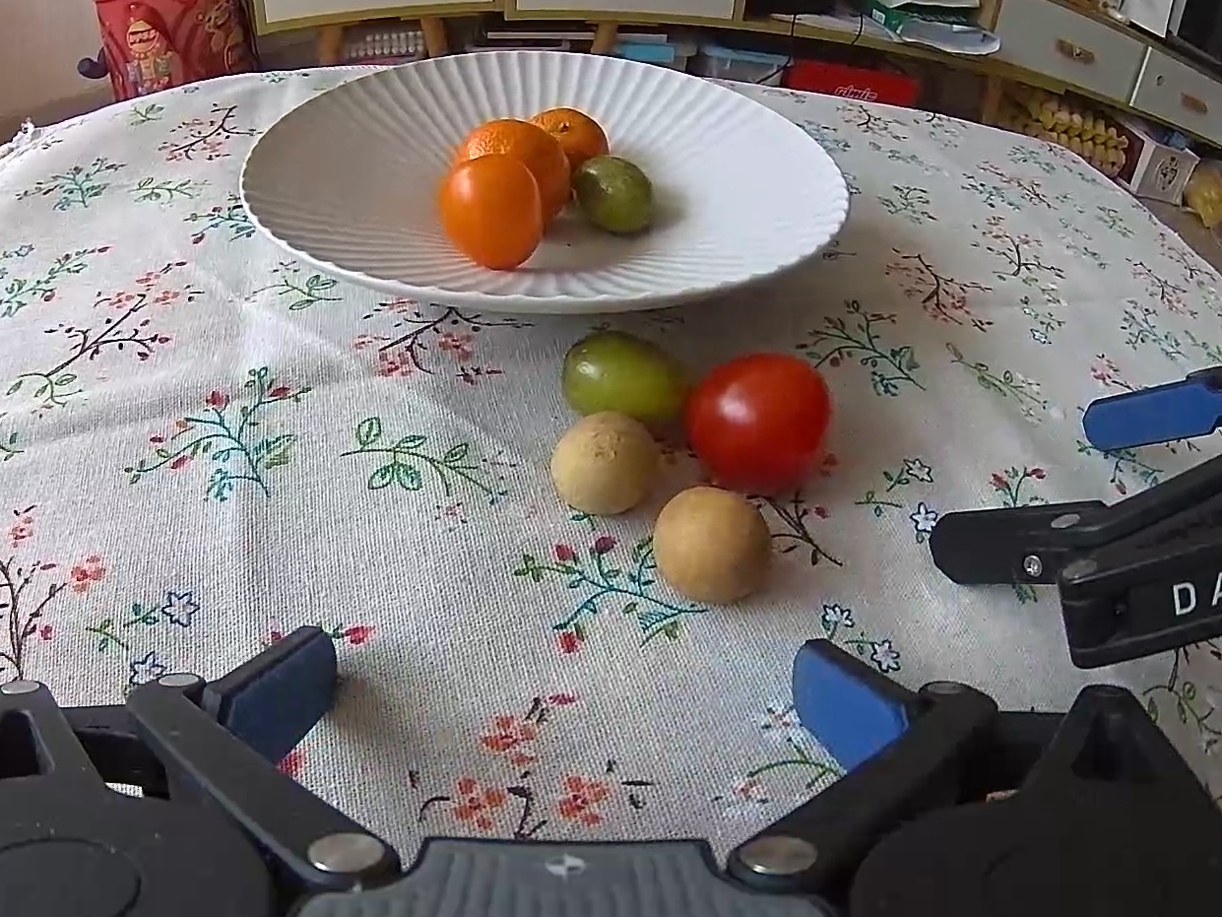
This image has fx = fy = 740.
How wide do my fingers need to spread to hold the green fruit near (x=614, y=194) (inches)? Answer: 1.1in.
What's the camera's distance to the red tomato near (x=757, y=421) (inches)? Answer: 6.8in.
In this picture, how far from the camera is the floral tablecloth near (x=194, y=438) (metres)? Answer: 0.188m.
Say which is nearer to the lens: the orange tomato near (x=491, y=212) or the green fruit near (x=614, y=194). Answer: The orange tomato.
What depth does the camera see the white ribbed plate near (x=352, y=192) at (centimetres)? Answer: 24.0cm.
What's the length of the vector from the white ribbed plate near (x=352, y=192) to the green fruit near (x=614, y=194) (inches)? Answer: 3.7in.
